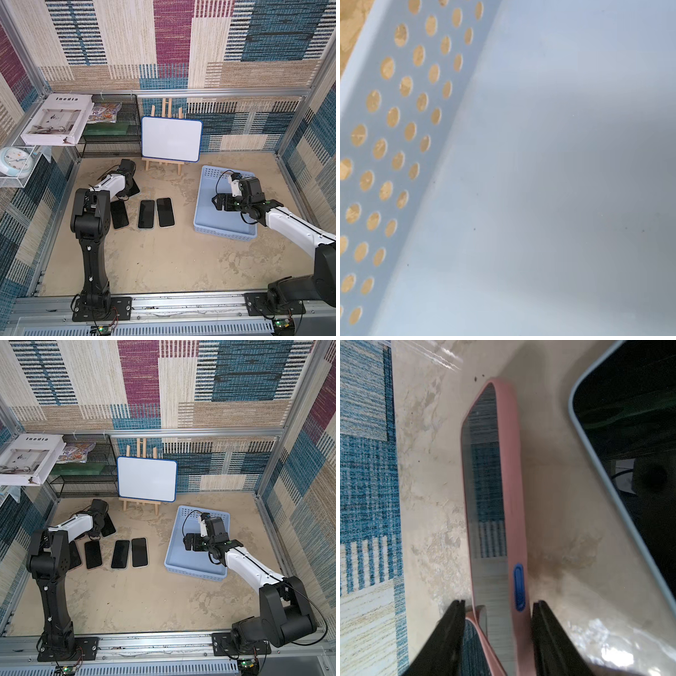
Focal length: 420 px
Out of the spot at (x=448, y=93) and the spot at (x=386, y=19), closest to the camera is the spot at (x=386, y=19).
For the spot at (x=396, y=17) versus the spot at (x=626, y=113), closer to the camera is the spot at (x=396, y=17).
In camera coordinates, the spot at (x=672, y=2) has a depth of 22.9 cm.
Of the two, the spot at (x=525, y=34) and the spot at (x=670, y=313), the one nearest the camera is the spot at (x=670, y=313).
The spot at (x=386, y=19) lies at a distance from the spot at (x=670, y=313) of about 16.7 cm.
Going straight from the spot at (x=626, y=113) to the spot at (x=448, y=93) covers 9.1 cm.
